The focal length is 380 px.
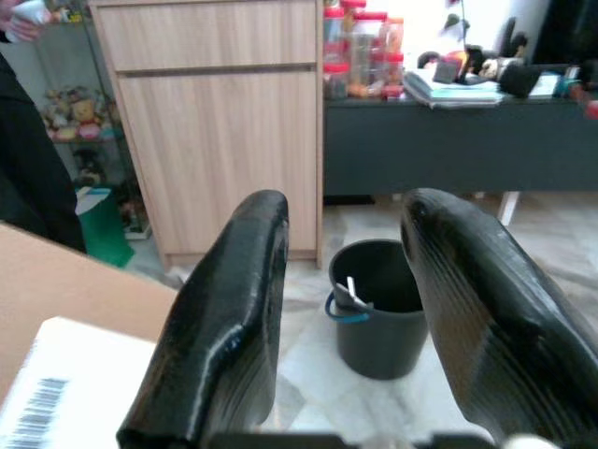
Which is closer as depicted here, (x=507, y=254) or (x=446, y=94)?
(x=507, y=254)

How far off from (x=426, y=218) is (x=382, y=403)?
0.950 meters

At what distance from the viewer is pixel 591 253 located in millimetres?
1347

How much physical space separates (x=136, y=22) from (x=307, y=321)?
3.013ft

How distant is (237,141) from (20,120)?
20.17 inches

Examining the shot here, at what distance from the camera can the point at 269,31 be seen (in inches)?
37.28

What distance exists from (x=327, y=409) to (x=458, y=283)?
3.085ft

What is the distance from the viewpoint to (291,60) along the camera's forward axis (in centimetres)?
98.4

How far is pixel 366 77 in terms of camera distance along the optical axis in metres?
1.234

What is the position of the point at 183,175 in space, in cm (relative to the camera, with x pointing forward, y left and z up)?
(115.4, 35.2, 13.2)

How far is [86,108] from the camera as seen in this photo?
4.367ft

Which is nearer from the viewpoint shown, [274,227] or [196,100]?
[274,227]

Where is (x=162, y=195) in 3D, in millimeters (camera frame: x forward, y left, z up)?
(1191, 432, 71)

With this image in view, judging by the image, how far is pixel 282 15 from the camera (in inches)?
36.56

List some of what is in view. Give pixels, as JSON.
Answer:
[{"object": "bin", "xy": [354, 288]}]

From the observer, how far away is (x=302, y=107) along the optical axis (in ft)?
3.431

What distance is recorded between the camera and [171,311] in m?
0.060

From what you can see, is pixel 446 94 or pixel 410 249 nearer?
pixel 410 249
